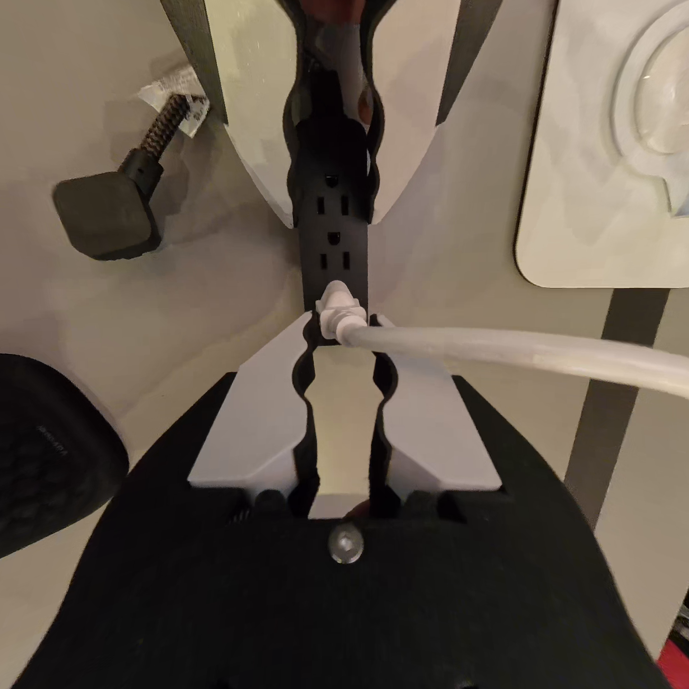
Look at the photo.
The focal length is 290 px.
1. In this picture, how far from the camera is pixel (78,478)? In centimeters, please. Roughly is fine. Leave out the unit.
19
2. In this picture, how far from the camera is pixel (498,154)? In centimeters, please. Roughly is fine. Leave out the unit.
18
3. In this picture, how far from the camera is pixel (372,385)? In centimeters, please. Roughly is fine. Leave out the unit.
22
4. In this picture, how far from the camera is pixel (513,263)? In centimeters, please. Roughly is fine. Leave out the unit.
20
